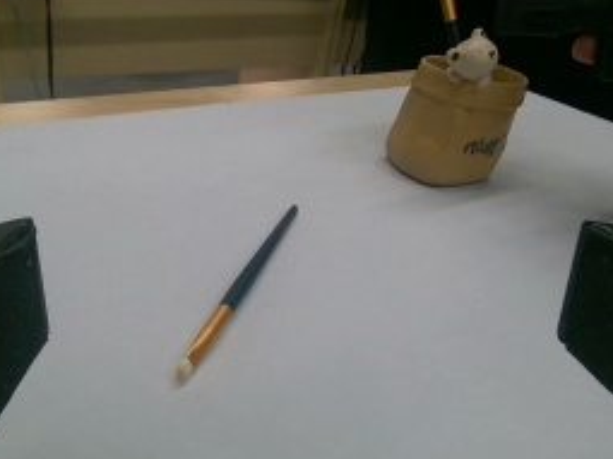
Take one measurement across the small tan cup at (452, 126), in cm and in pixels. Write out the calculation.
Actual size ≈ 7.2 cm
Opposite edges: (431, 183), (469, 82)
Size in pixels = √((469 − 431)² + (183 − 82)²) = 108 px
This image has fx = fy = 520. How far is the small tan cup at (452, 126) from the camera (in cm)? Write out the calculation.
Distance = focal length × actual size / size in pixels = 520 × 7.2 / 108 = 34.7 cm
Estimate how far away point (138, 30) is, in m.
1.594
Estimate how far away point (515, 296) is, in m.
0.275
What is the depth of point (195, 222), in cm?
29.9
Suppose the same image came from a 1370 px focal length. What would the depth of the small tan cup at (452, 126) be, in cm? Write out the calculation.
Distance = focal length × actual size / size in pixels = 1370 × 7.2 / 108 = 91.3 cm
